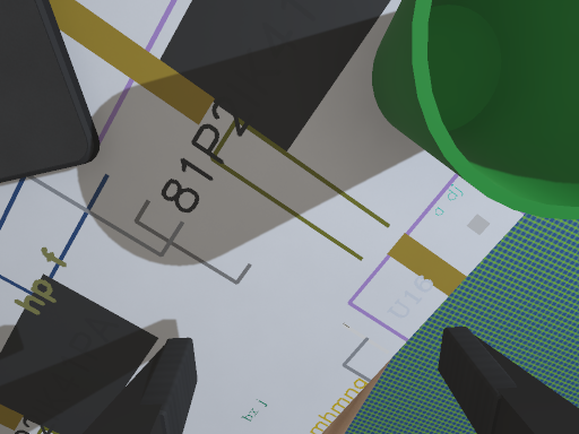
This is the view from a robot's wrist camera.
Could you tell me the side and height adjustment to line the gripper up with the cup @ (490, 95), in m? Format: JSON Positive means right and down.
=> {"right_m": 0.079, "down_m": -0.068}
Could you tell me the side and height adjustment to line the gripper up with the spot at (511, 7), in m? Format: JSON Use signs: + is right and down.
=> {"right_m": 0.074, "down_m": -0.098}
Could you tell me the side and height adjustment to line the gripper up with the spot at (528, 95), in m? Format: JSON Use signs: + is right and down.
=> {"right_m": 0.082, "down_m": -0.068}
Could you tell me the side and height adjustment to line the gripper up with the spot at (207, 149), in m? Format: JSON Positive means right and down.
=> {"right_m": -0.042, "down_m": -0.045}
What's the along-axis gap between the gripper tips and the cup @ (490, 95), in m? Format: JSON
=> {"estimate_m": 0.073}
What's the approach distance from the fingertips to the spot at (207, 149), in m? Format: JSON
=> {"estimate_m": 0.080}
